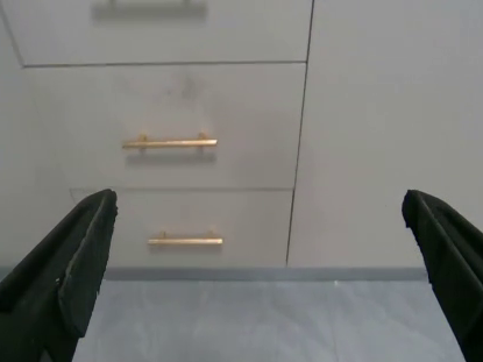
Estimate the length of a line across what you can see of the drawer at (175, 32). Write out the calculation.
Real span ≈ 39.4 cm
Opposite edges: (13, 32), (307, 32)
Apparent span = 307 − 13 = 294 px
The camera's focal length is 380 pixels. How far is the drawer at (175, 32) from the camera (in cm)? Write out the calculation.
Distance from the camera = focal length × real span ÷ apparent span = 380 × 39.4 ÷ 294 = 50.9 cm
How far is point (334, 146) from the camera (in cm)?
62.9
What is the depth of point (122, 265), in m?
0.869
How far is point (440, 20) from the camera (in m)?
0.494
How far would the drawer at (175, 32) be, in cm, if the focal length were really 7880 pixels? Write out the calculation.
Distance from the camera = focal length × real span ÷ apparent span = 7880 × 39.4 ÷ 294 = 1056.0 cm
